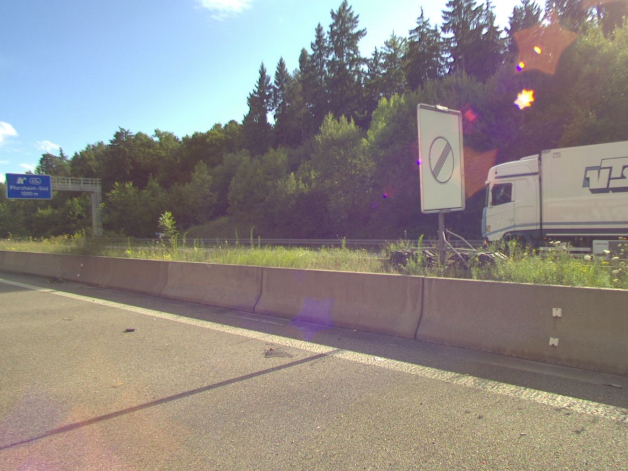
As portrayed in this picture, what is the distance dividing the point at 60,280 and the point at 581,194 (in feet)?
56.4

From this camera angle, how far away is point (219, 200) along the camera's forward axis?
6235cm

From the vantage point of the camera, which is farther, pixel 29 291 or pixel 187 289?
pixel 29 291

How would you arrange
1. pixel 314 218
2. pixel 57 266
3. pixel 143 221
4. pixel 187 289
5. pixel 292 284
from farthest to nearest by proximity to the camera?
pixel 143 221 → pixel 314 218 → pixel 57 266 → pixel 187 289 → pixel 292 284

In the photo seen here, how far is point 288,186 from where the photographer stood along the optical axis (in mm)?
37798

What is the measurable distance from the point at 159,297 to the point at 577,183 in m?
13.5

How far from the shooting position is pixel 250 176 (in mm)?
48523

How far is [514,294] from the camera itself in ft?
18.1

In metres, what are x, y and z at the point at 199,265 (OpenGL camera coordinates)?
(-2.49, -0.63, -10.33)

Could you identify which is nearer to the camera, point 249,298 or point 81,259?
point 249,298

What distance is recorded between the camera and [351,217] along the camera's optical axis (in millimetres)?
38515

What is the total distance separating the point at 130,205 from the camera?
67795 millimetres

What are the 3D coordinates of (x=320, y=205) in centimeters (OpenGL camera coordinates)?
(52, 238, -3719)

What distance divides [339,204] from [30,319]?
2743 cm

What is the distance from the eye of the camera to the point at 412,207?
32642 millimetres

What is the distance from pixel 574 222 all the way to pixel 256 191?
35.9m

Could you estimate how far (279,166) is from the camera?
4552cm

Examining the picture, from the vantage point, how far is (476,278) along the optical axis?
254 inches

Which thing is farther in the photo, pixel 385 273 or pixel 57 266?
pixel 57 266

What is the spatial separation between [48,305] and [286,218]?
29.5m

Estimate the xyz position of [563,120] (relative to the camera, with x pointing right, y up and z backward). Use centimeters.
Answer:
(1371, 617, -2472)

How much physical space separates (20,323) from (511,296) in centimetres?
785

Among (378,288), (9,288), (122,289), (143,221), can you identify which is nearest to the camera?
(378,288)
